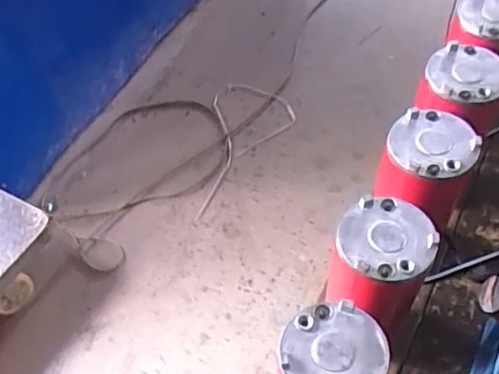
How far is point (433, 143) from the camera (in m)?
0.48
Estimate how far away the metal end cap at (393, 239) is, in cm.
44.2
